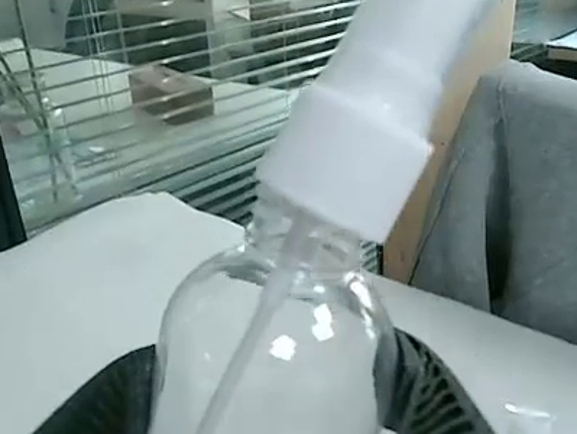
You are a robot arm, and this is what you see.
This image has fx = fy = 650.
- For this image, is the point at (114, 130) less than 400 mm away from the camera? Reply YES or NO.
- NO
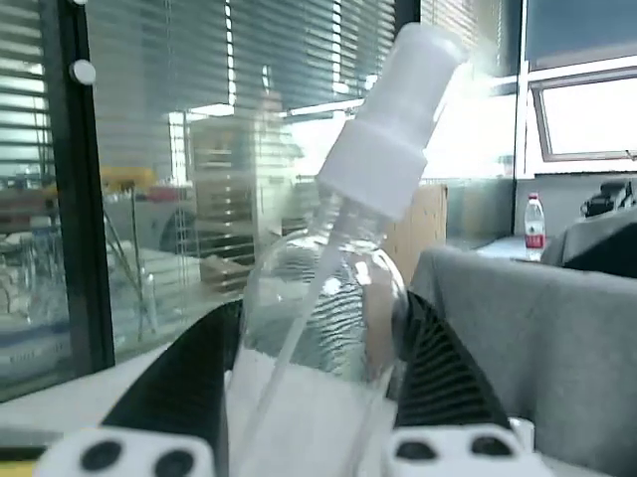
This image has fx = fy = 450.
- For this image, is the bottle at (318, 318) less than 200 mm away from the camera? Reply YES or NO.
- YES
